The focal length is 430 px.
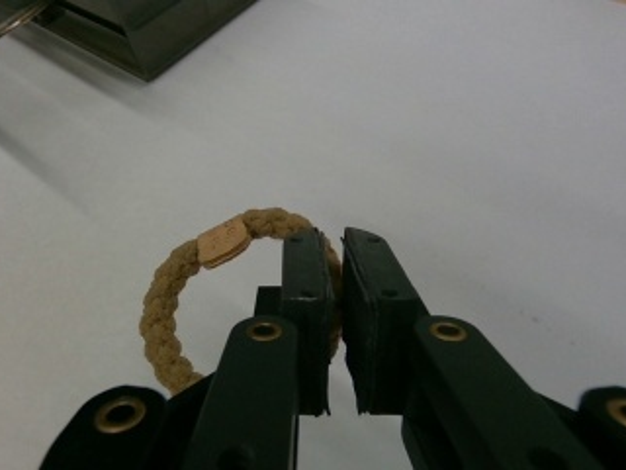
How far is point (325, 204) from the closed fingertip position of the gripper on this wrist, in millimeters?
103

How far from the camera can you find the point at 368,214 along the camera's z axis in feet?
0.686

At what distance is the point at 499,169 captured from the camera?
8.62 inches

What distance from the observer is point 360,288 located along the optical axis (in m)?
0.081

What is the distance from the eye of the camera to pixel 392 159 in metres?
0.227

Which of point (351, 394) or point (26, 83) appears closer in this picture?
point (351, 394)

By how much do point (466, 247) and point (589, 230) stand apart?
0.056 metres

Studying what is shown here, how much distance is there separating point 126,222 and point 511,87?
22.9 cm

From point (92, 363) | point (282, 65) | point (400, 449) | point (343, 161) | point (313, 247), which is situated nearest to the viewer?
point (313, 247)

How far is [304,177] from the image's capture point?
0.737 feet

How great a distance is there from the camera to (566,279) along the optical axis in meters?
0.185

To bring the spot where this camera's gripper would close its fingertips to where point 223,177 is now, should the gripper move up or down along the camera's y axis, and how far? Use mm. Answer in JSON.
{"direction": "up", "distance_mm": 38}

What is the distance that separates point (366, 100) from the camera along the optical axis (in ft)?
0.830

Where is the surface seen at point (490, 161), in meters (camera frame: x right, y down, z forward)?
(0.091, -0.038, 0.223)

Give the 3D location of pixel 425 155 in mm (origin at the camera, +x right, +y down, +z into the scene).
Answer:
(59, -42, 227)

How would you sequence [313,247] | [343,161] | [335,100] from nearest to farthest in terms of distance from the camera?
[313,247] → [343,161] → [335,100]

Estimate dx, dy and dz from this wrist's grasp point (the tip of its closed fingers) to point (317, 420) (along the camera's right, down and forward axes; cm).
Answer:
(-0.2, 6.3, 4.7)

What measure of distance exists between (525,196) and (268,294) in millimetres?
165

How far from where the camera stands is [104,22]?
0.823 feet

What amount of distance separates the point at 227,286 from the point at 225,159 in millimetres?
79

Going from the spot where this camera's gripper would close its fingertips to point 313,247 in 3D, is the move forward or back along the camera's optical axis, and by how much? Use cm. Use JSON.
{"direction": "back", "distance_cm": 1.8}

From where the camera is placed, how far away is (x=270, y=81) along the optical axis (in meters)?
0.269

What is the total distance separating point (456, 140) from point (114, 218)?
0.612 feet

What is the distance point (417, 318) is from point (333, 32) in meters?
0.266

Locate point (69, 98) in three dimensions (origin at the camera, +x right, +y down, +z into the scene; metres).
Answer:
(-0.163, -0.091, 0.276)

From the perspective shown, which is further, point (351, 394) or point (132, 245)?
point (132, 245)
